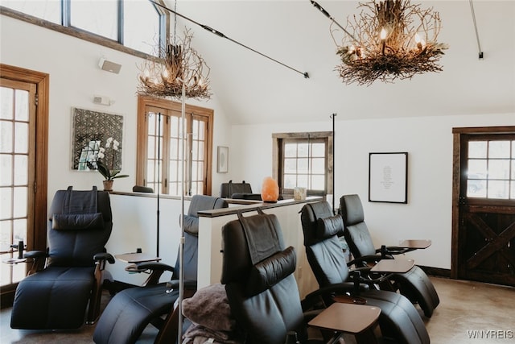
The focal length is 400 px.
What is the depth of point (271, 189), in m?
3.670
